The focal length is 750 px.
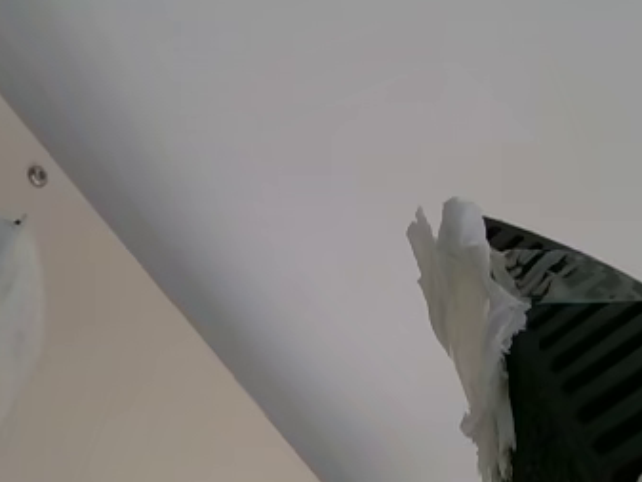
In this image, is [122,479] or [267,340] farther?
[267,340]

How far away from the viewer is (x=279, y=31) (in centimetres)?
42.5

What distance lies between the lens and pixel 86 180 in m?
0.52

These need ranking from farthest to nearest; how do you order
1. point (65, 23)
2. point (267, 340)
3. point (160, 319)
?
point (267, 340) > point (160, 319) > point (65, 23)

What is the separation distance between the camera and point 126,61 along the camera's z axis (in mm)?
457

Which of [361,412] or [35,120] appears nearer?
[35,120]

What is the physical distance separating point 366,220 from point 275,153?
0.251ft

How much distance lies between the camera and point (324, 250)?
1.724 feet

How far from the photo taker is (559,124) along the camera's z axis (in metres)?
0.43

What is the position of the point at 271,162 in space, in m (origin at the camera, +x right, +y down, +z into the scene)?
(-0.033, -0.051, 0.486)

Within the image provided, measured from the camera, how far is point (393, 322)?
55.8 cm

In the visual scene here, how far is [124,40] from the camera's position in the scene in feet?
1.47

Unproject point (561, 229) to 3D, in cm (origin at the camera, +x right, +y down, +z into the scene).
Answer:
(15.2, -0.7, 47.7)

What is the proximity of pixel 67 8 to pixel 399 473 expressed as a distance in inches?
18.84

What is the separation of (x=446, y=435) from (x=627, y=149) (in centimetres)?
30.2

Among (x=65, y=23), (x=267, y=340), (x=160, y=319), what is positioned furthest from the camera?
(x=267, y=340)

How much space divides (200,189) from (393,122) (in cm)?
14.5

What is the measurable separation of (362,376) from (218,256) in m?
0.16

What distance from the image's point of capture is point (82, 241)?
463 millimetres

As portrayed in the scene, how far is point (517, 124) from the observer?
43.5cm

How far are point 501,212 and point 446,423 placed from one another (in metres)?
0.22

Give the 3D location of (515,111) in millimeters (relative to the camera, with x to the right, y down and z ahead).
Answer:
(111, -75, 430)

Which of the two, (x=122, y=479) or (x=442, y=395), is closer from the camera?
(x=122, y=479)
